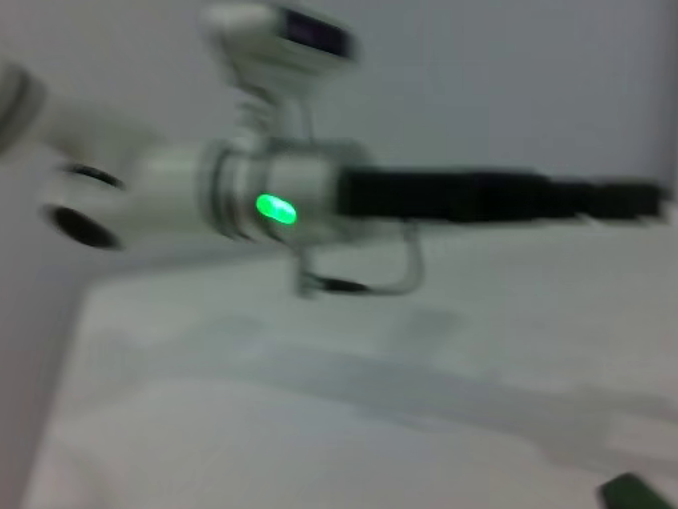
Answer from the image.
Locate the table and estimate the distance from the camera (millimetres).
<332, 459>, 475 millimeters
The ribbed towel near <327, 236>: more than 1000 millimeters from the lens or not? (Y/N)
The camera can't see the ribbed towel from here.
